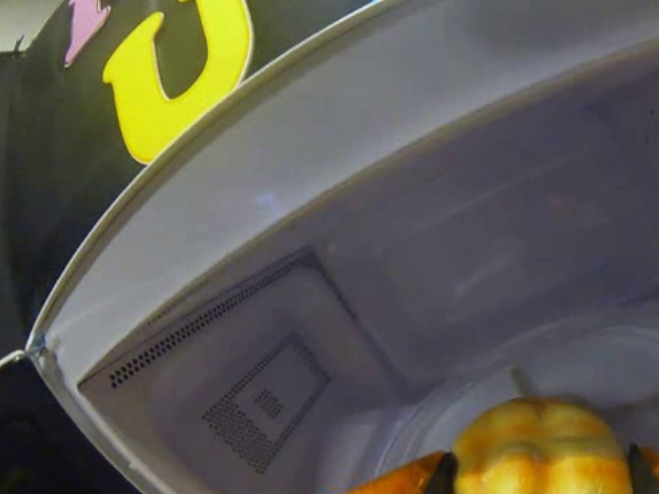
### The spot at pixel <340, 121> is further than the microwave at <611, 50> by how much? Report lengths in m. Return JSON.
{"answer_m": 0.023}

### Find the depth of the bun at <545, 487>. Report lengths in m. Return JSON.
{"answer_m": 0.100}

### From the viewpoint of this shot, is the spot at pixel <592, 365> under 0.52 meters away? Return JSON.
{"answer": true}

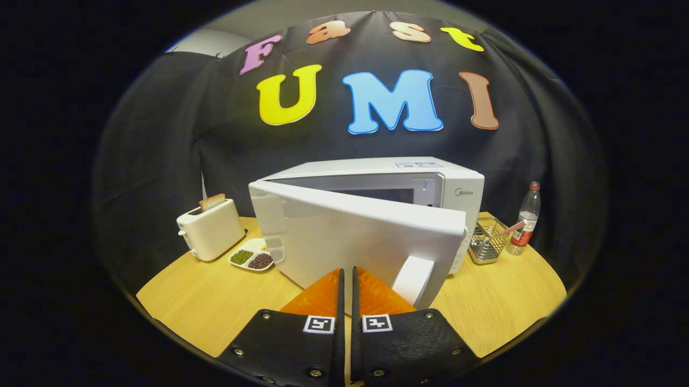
### The small divided dish at <251, 257> is further than the microwave door at <354, 236> by how much? Report lengths in m. Return JSON.
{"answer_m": 0.267}

### Find the depth of the spot at pixel <382, 255>. Report lengths in m. Return JSON.
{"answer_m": 0.135}

### From the viewpoint of this shot, is the cream toaster at <210, 233> under 0.2 meters away? Return JSON.
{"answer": false}

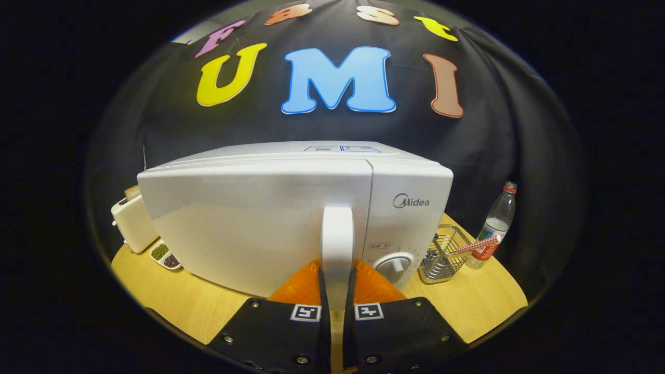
### Find the depth of the white microwave at <291, 208>. Report lengths in m. Return JSON.
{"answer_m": 0.114}

### From the viewpoint of this shot, is the round dial at <395, 266> under 0.18 meters away? Return JSON.
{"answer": true}

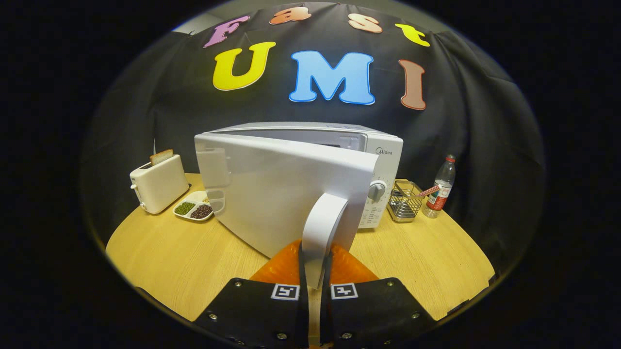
### Find the depth of the door handle at <323, 228>. Report lengths in m. Return JSON.
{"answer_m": 0.106}

### From the viewpoint of this shot, is the spot at pixel <282, 89> under 1 meter away? Return JSON.
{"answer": true}

